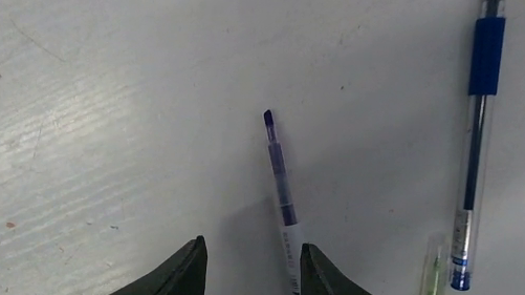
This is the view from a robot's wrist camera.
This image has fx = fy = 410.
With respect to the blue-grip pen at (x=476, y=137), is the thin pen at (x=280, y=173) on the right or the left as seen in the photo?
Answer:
left
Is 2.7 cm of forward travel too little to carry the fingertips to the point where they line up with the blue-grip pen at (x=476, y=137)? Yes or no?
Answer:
yes
